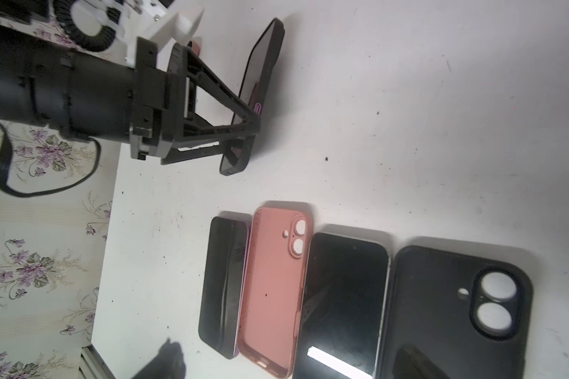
Does the cased phone located at (x=265, y=64) lie to the right of the claw here?
[a] No
[b] Yes
[a] No
Keeping the black phone located at (x=223, y=287) where it is, which way must the empty black case located at (x=458, y=321) be moved to reach it, right or left?
[a] left
[b] right
[a] left
Okay, so there's the cased phone located at (x=265, y=64). Is the empty black case located at (x=458, y=321) closer to the camera than that, or farther?
[a] farther
[b] closer
[b] closer
The empty pink case located at (x=276, y=291) stays where it is. Does the empty black case located at (x=458, y=321) need to be moved left or right to reach it?
[a] left
[b] right
[a] left
Which way, up or down in the image, would the black phone located at (x=223, y=287) have to slide to end up at the cased phone located at (x=265, y=64)?
[a] up
[b] down
[a] up
In the image, is the empty pink case located at (x=276, y=291) up or down from the cased phone located at (x=265, y=64)?
[a] down
[b] up
[a] down
Relative to where the empty black case located at (x=458, y=321) is in the frame, is the cased phone located at (x=265, y=64) up or down?
[a] up
[b] down
[a] up
Picture the gripper moving 60mm forward the way it points: would its fingertips end up short of the empty pink case located at (x=276, y=291)?
[a] No
[b] Yes
[b] Yes
